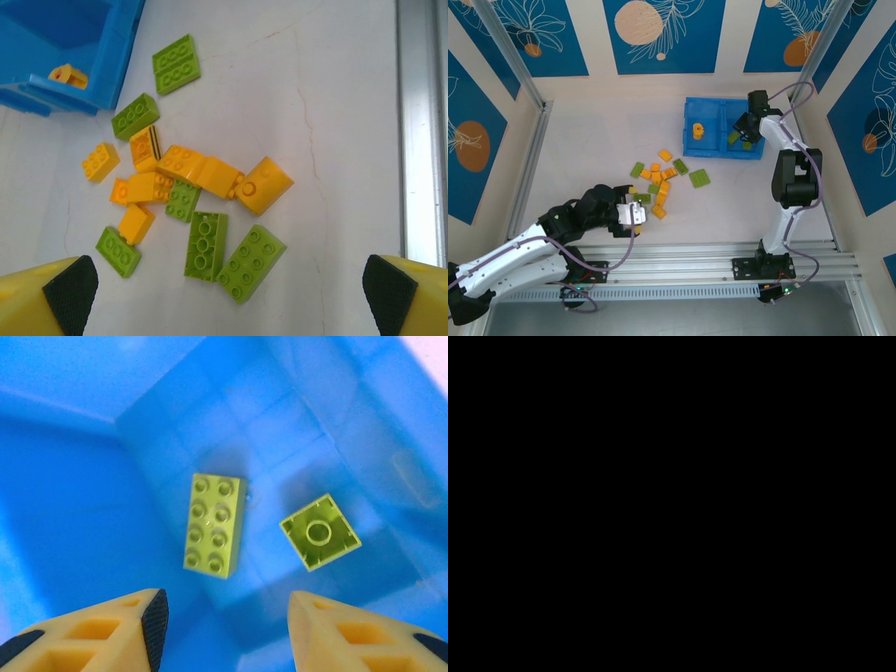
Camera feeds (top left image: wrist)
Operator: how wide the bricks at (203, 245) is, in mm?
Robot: 37mm
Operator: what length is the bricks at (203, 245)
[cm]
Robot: 6cm
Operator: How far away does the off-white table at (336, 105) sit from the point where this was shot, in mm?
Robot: 256mm
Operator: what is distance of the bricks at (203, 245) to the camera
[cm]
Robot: 27cm
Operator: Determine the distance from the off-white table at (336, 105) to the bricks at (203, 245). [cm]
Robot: 18cm
